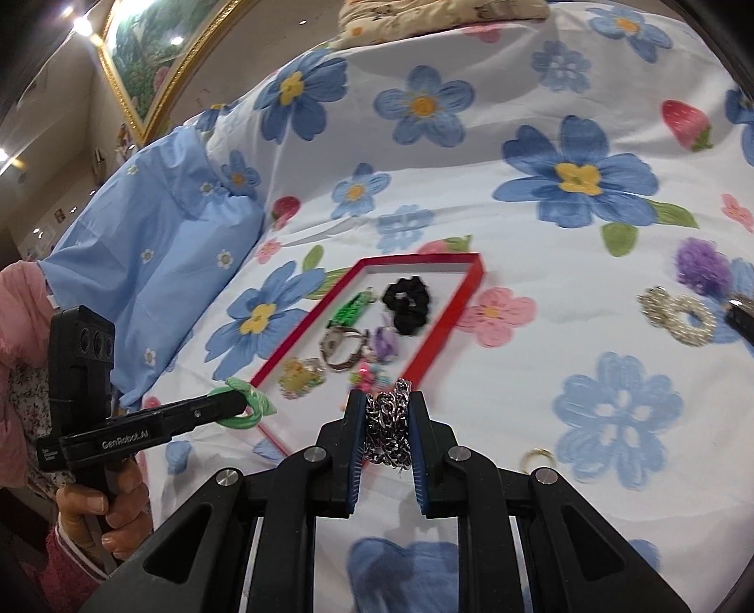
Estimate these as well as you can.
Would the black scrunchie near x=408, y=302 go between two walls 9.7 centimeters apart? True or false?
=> True.
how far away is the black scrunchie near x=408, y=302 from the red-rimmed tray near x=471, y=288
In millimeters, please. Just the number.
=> 74
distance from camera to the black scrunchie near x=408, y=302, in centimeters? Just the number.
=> 32.9
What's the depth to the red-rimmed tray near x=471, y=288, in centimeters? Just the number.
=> 30.7
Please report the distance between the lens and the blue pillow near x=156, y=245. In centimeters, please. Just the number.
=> 65.6
